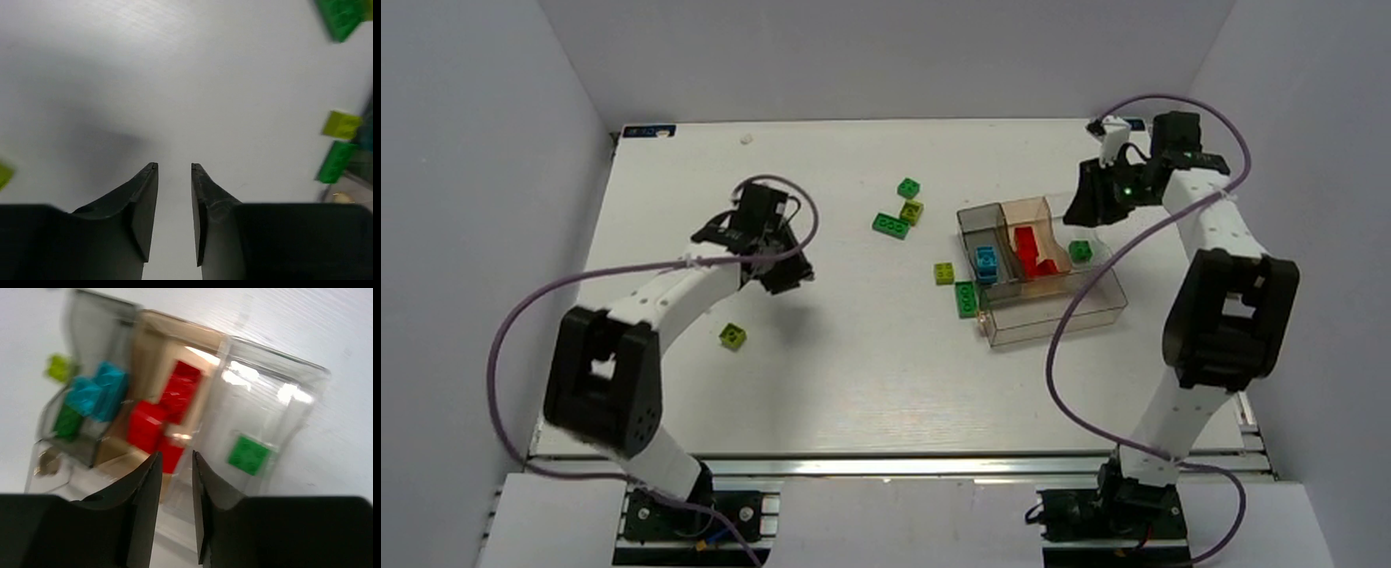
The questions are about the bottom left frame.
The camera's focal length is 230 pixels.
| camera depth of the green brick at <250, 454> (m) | 0.225 |
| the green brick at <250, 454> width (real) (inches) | 1.3 |
